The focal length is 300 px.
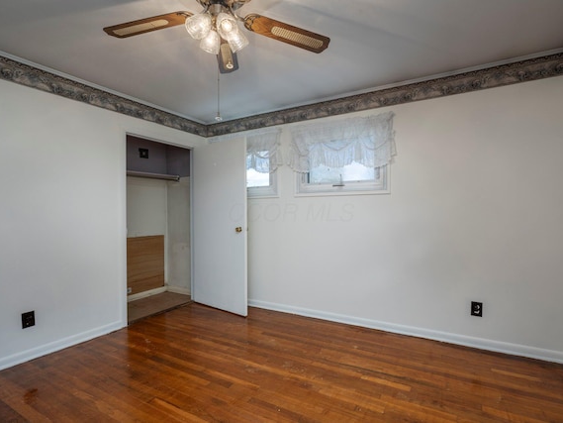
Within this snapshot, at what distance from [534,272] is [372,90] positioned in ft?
6.43

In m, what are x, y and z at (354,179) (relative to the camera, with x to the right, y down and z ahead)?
(0.72, -0.31, 2.86)

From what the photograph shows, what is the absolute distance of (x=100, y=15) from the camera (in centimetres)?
172

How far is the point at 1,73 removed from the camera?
2.18 meters

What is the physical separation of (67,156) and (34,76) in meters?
0.61

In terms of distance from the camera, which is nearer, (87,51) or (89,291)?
(87,51)

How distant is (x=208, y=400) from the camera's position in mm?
1760

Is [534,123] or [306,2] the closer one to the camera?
[306,2]

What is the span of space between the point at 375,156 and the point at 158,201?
2.92m

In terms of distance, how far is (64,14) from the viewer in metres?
1.72

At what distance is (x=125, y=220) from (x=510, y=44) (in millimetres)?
3392

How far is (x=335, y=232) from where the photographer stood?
2913mm

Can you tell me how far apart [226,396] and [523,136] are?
2745mm

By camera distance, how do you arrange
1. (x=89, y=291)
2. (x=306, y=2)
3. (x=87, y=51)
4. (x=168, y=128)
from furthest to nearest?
(x=168, y=128)
(x=89, y=291)
(x=87, y=51)
(x=306, y=2)

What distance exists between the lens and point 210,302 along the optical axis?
344 centimetres

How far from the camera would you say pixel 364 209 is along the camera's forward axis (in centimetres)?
276

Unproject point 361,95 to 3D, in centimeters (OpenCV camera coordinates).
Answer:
(76, -109, 276)

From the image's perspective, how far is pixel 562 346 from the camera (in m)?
2.05

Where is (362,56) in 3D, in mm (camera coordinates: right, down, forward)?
(597, -1130, 2143)

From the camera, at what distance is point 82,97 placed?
2606 millimetres

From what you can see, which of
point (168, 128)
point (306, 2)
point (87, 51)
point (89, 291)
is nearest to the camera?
point (306, 2)

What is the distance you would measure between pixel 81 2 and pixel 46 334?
235cm

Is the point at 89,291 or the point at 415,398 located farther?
the point at 89,291
